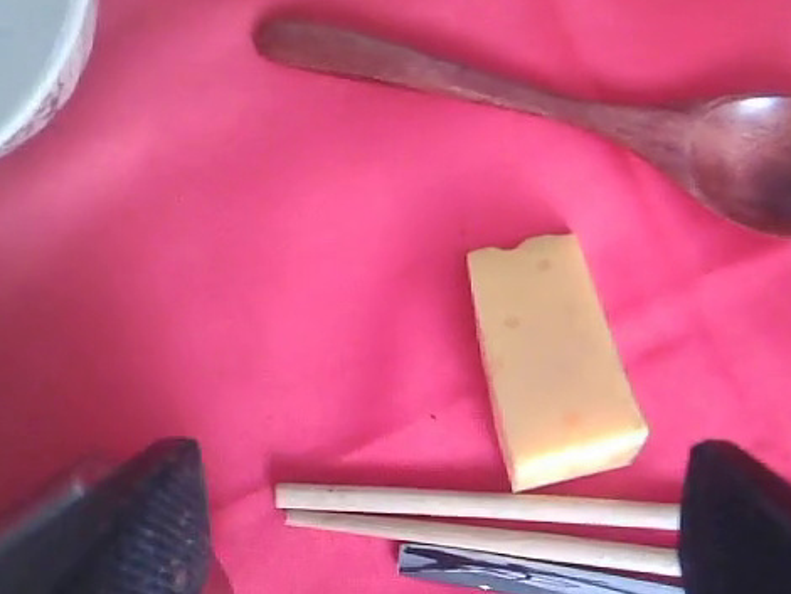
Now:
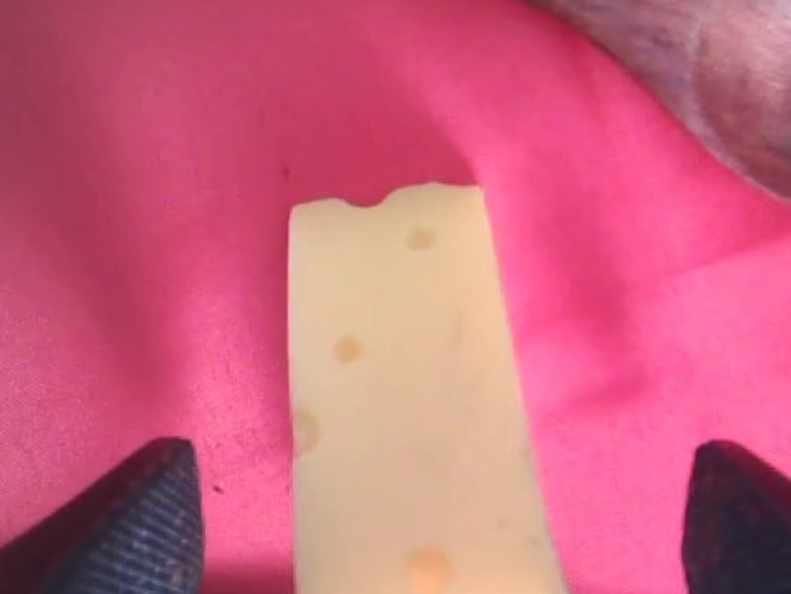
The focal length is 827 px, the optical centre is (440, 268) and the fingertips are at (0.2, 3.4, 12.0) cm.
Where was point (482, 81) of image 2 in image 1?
[570, 178]
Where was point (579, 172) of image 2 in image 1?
[631, 223]
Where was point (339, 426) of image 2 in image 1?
[512, 358]
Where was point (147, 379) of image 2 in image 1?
[390, 353]
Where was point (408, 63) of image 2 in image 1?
[527, 170]
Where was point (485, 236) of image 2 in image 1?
[581, 261]
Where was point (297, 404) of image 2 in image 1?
[487, 350]
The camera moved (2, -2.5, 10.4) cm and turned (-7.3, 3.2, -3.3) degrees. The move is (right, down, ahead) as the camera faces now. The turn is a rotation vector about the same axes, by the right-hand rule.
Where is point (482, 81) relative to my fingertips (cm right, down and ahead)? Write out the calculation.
Match in image 1: (570, 178)
Lens distortion: too large to triangulate
Depth ≈ 13.9 cm
Right of the camera = (x - centre x) × depth / focal length = (482 - 440) × 13.9 / 827 = 0.7 cm
Down from the camera = (y - centre y) × depth / focal length = (81 - 268) × 13.9 / 827 = -3.1 cm
Offset = (right, down, depth) - fingertips = (0.7, -3.1, 13.9) - (0.2, 3.4, 12.0) = (0.5, -6.5, 1.9) cm
If I closed now, would that point be between the fingertips? no
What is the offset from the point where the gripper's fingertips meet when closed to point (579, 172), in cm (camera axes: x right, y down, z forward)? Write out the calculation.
Match in image 1: (631, 223)
Lens distortion: small
Without the rotation = (631, 223) rotated by (7.3, -3.2, 3.3) degrees = (591, 127)
Parallax in y = 127 - 172 = -45 px
Pixels from centre = 127 - 268 = -141 px
Depth = (focal length × move down - pixels from centre × move ahead) / parallax = (827 × (-2.5) - (-141) × 10.4) / (-45) = (-2067.5 - (-1466.4)) / (-45) = -601.1 / (-45) = 13.4 cm
Right of the camera = (x - centre x) × depth / focal length = (579 - 440) × 13.4 / 827 = 2.3 cm
Down from the camera = (y - centre y) × depth / focal length = (172 - 268) × 13.4 / 827 = -1.6 cm
Offset = (right, down, depth) - fingertips = (2.3, -1.6, 13.4) - (0.2, 3.4, 12.0) = (2.1, -5.0, 1.4) cm
If I closed now, would that point be between the fingertips? no
